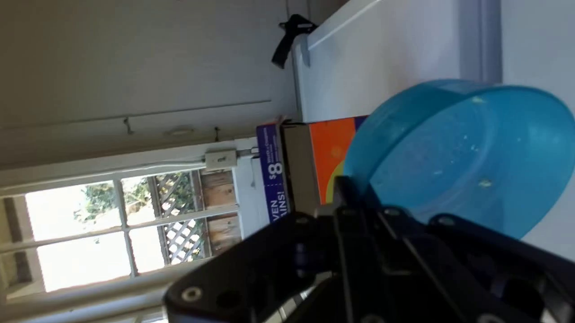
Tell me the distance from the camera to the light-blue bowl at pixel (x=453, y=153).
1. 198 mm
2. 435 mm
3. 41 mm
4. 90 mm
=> 1
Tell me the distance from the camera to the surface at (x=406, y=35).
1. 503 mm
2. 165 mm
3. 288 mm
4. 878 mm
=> 1
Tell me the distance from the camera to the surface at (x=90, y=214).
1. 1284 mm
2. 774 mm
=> 1
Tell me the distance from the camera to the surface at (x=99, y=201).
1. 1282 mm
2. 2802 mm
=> 1
